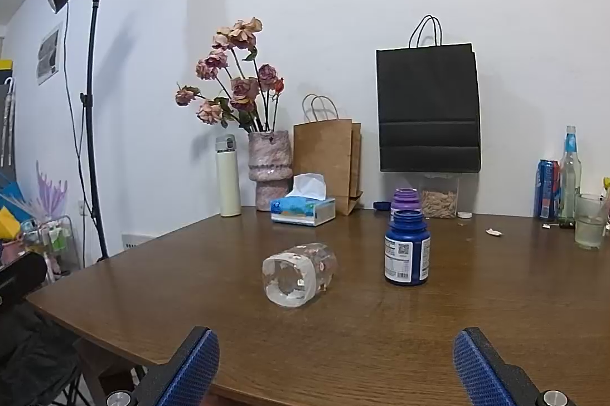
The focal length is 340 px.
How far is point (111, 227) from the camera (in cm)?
144.2
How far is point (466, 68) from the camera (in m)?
0.70
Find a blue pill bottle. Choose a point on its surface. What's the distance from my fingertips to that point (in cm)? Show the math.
Where the fingertips would meet: pixel (339, 330), depth ~ 12.9 cm
Blue pill bottle: pixel (406, 248), depth ~ 45.0 cm
Ahead = object depth - fingertip depth = 45.0 - 12.9 = 32.1 cm
Right of the fingertips ~ 9.3 cm
Down from the fingertips ~ -2.0 cm
Total distance = sqrt(ahead**2 + right**2 + down**2) = sqrt(32.1**2 + 9.3**2 + (-2.0)**2) = 33.5 cm
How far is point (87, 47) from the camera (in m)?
1.22
